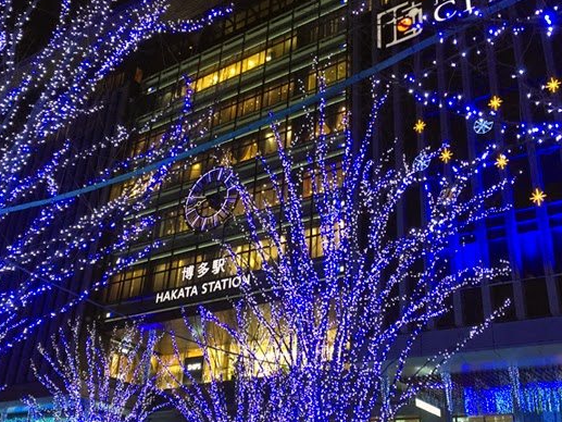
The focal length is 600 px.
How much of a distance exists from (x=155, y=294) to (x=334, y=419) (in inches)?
861

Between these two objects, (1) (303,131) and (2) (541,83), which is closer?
(2) (541,83)

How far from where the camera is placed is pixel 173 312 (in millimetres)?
30281

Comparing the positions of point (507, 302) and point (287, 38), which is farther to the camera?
point (287, 38)

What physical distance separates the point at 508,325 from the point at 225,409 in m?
11.8

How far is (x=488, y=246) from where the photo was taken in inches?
856

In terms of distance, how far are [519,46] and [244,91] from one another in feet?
53.8

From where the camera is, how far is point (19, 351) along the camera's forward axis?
114 ft

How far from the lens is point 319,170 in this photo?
2864 centimetres

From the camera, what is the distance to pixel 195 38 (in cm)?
4014

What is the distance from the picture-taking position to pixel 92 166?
3831cm

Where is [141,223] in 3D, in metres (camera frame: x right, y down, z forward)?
(-8.22, 0.74, 35.06)

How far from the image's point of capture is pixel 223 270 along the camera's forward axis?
1156 inches

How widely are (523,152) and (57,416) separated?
2372 cm

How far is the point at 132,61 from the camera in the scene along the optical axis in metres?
42.4

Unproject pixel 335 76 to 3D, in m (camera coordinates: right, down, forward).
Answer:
(2.75, -6.82, 30.57)

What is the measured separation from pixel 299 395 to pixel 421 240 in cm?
1338

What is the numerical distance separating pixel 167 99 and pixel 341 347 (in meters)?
31.6

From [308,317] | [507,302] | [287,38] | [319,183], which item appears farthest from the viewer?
[287,38]

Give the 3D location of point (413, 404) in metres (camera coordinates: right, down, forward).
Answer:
(5.11, 7.46, 23.48)

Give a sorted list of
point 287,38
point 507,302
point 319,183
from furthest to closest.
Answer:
point 287,38 → point 319,183 → point 507,302

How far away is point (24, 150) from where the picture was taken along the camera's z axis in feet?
27.8

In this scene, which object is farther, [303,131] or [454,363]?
[303,131]
